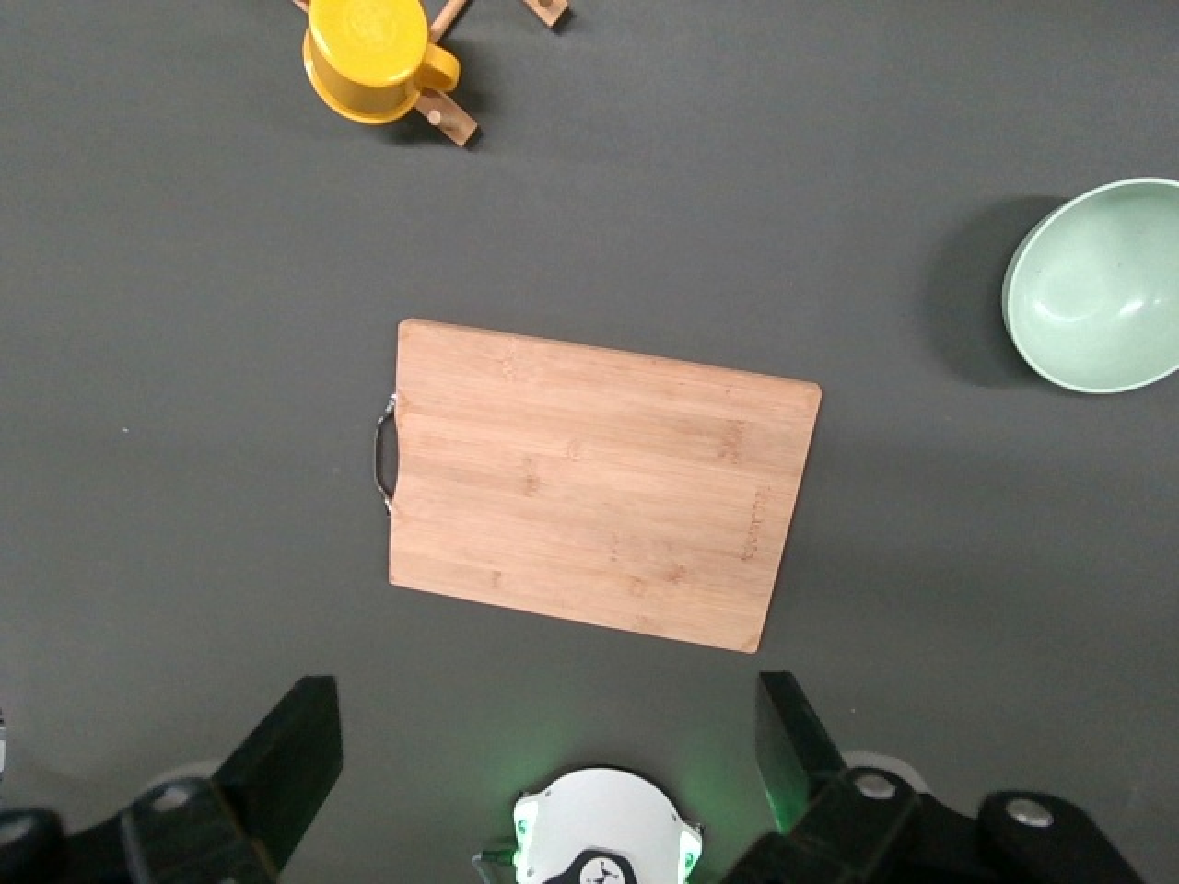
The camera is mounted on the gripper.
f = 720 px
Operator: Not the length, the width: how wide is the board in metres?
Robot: That'd be about 0.326 m.
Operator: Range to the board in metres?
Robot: It's 0.580 m away.
